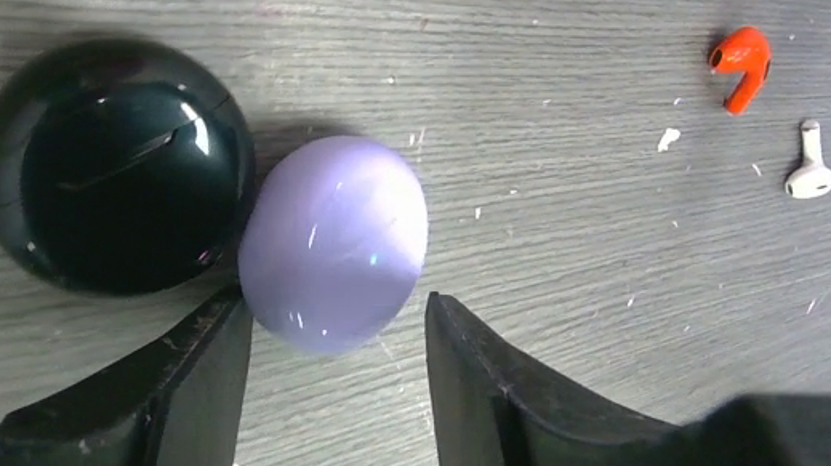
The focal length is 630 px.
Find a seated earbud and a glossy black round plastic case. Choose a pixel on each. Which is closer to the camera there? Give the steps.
Seated earbud: at (812, 180), depth ~ 25.5 cm
Glossy black round plastic case: at (114, 159), depth ~ 10.4 cm
Depths: 10.4 < 25.5
Answer: glossy black round plastic case
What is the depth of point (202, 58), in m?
0.127
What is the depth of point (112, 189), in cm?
10.6
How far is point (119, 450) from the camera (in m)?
0.063
